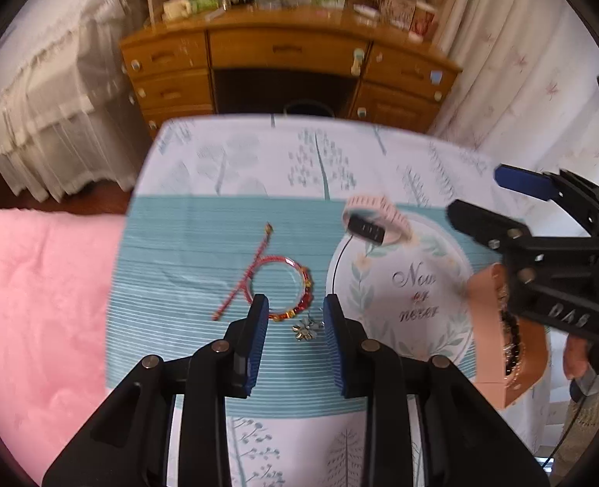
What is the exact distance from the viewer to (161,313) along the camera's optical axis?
0.647 feet

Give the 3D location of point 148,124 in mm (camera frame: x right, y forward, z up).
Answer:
(-630, 748, 490)

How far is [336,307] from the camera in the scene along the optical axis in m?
0.105

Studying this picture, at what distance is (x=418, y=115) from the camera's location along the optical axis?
2.386 ft

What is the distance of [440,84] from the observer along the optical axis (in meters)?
0.584

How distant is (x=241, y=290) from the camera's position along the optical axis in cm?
21.7

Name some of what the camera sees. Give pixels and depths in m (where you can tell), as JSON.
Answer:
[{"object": "red bracelet", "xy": [282, 287]}, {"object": "small silver charm", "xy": [306, 330], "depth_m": 0.209}, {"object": "pink tray", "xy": [487, 333], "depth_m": 0.195}]

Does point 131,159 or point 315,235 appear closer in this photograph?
point 315,235

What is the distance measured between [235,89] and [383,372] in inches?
34.16

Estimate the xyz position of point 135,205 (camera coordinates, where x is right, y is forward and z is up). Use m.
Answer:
(-0.202, 0.240, 0.046)

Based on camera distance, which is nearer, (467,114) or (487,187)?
(487,187)

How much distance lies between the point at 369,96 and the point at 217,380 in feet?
2.869

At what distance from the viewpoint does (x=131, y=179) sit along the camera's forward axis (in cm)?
86.7

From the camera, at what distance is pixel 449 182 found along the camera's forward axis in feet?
1.033

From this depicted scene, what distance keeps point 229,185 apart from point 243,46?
0.591 m

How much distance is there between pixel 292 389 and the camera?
0.605 ft

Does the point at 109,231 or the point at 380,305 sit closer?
the point at 380,305

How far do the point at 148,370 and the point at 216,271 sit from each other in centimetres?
16.2
